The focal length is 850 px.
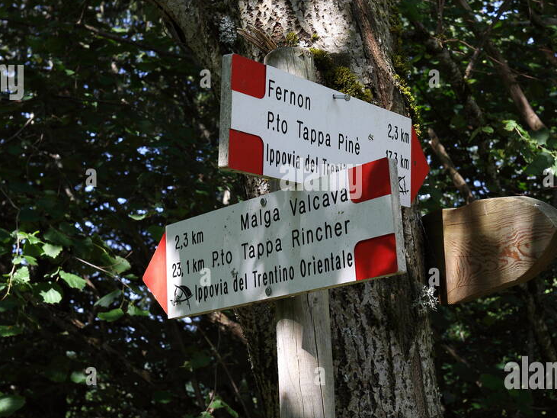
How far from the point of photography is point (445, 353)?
581cm

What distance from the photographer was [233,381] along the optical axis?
536 cm

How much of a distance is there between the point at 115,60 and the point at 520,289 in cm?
350

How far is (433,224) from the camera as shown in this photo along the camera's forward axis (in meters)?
2.25

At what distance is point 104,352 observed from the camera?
5739 millimetres

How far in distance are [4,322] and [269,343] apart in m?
3.75

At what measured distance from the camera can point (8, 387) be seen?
6.22 meters

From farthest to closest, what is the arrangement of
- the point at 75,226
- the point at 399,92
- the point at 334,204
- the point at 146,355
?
the point at 146,355 > the point at 75,226 > the point at 399,92 > the point at 334,204

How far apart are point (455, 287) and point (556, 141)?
2190 millimetres

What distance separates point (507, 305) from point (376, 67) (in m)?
4.03

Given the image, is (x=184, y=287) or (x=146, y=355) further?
(x=146, y=355)

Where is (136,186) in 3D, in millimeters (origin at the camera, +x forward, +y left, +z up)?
(5368, 885, 140)

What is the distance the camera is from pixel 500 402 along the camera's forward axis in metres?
4.45

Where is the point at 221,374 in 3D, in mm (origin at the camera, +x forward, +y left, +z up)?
(6020, 402, -1172)

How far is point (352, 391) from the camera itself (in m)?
2.02

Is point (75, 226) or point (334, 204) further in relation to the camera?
point (75, 226)

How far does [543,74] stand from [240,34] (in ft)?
13.3

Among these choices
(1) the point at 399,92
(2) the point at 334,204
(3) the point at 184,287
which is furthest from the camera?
(1) the point at 399,92

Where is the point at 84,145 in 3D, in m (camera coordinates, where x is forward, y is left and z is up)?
(5.79, 1.30, 0.43)

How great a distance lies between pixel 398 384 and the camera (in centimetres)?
205

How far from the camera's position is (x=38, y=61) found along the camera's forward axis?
613cm

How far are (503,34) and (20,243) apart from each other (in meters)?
3.52

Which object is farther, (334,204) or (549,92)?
(549,92)
